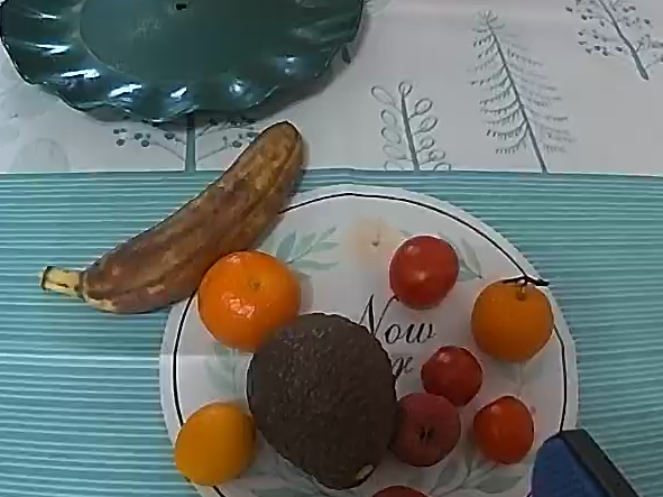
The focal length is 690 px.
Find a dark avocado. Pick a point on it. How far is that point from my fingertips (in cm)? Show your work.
Where the fingertips would meet: at (234, 420), depth ≈ 13.1 cm
Dark avocado: at (318, 379), depth ≈ 25.9 cm
Forward = object depth - fingertip depth = 25.9 - 13.1 = 12.8 cm
Right of the fingertips ≈ 3.2 cm
Down from the fingertips ≈ 1.8 cm
Distance = sqrt(forward^2 + right^2 + down^2) = sqrt(12.8^2 + 3.2^2 + 1.8^2) = 13.3 cm
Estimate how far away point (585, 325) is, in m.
0.33
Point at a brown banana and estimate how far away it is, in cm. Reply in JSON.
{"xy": [156, 267], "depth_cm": 31.5}
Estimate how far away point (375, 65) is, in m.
0.43
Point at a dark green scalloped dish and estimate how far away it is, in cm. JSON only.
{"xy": [162, 9], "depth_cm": 45.0}
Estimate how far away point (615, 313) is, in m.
0.33
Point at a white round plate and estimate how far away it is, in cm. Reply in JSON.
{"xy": [337, 237], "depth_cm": 35.8}
